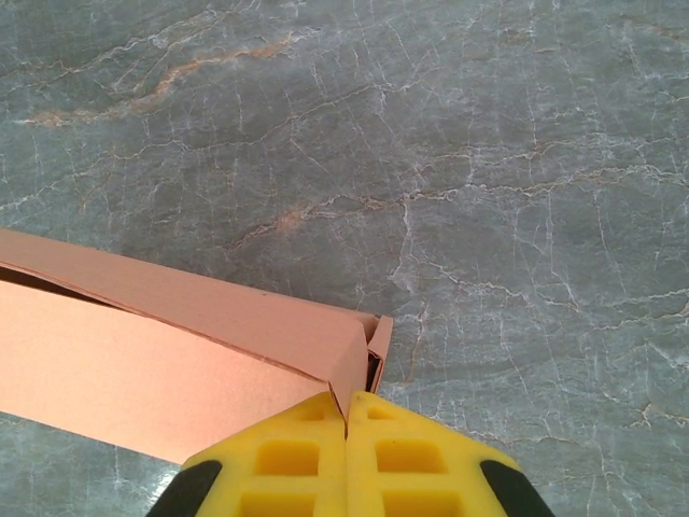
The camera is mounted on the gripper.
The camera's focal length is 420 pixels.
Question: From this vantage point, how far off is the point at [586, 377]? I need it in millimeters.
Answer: 196 millimeters.

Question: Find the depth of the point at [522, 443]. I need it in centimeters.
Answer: 19.6 centimeters.

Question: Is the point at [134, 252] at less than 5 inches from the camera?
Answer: No.

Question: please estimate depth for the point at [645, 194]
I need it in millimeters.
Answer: 202 millimeters.

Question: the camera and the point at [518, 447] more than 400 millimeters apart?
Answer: No.

